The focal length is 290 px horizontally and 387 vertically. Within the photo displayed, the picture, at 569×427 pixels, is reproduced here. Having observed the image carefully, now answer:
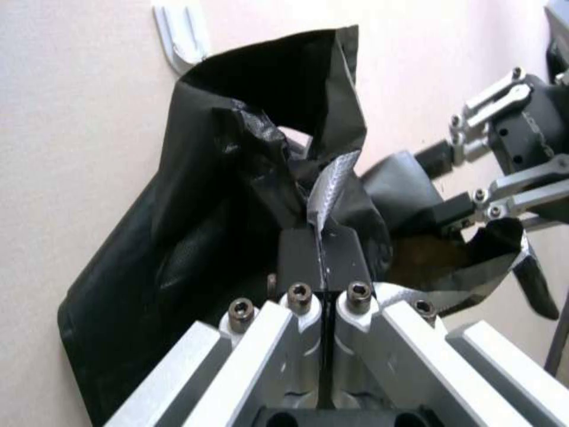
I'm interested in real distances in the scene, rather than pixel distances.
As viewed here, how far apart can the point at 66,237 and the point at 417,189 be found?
257 mm

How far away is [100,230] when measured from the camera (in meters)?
0.217

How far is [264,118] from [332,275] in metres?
0.076

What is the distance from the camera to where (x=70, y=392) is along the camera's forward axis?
0.654ft

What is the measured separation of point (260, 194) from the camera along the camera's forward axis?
0.496 ft

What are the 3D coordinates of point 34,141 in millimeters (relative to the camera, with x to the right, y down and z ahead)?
(-175, -38, 198)

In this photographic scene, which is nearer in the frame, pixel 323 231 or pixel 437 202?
pixel 323 231

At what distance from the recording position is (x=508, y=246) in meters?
0.183

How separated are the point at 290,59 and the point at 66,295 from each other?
19.7 cm

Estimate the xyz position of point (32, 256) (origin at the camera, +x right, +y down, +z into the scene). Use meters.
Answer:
(-0.173, 0.022, 0.195)

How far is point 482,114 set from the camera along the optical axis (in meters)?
0.218

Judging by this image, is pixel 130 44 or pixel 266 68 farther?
pixel 130 44

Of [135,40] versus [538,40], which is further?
[538,40]

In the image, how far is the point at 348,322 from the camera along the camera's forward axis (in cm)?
9.7

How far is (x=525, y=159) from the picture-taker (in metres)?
0.190

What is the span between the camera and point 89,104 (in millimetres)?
217

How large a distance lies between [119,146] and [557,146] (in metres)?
0.309
